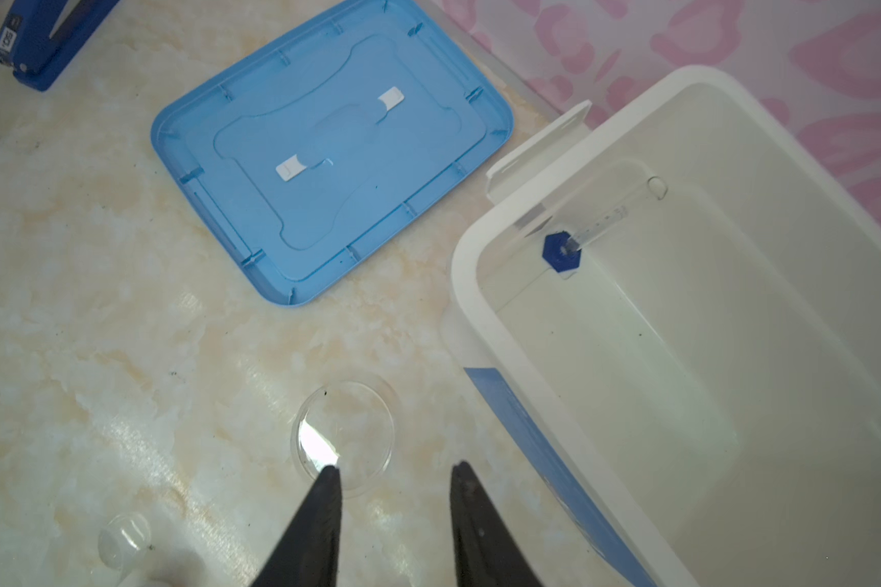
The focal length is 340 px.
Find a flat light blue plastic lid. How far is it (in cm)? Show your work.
Pixel: (331, 155)
Opposite edges: (208, 227), (451, 41)
Apparent size = √((451 − 208)² + (227 − 41)²) = 306 px
Real size ≈ 34.1 cm
Distance = focal length × real size / apparent size = 340 × 34.1 / 306 = 37.9 cm
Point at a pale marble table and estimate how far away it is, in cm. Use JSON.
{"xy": [65, 325], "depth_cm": 31.3}
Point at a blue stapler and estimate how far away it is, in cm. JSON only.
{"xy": [50, 28], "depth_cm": 35.2}
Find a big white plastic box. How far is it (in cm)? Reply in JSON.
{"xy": [469, 293], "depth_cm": 17.3}
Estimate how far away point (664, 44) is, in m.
0.323
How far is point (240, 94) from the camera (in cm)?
37.8
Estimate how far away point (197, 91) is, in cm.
36.1
